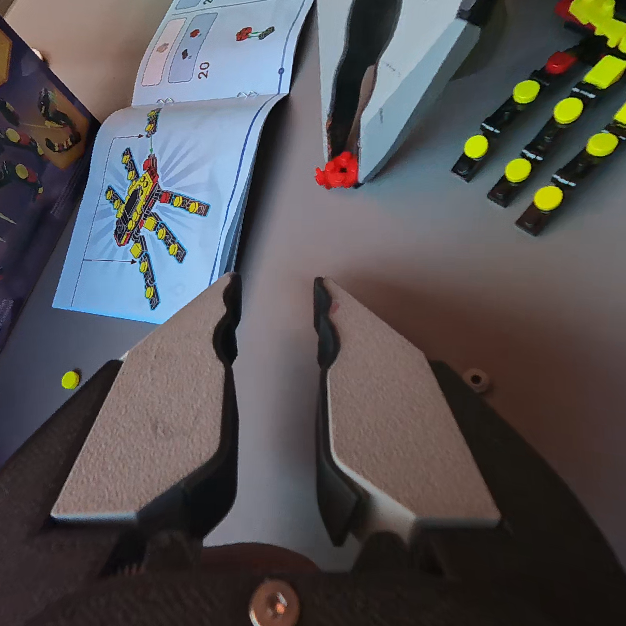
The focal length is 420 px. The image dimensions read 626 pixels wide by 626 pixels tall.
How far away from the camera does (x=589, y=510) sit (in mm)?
127

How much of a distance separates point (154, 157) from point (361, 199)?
108 mm

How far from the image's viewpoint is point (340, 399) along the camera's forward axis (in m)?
0.085

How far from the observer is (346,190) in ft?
0.612

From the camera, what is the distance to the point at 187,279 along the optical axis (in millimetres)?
180

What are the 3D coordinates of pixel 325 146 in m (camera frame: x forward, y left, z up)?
(0.182, -0.004, 0.072)

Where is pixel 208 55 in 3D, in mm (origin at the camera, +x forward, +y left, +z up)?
(235, 61, 147)

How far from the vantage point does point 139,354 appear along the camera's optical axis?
3.63 inches

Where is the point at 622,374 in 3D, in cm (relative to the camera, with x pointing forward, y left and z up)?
(13.7, -9.4, -1.9)

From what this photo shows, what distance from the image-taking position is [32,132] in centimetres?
19.8

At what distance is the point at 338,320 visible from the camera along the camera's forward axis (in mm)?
108

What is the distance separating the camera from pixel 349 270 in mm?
173

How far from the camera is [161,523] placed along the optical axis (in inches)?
2.46
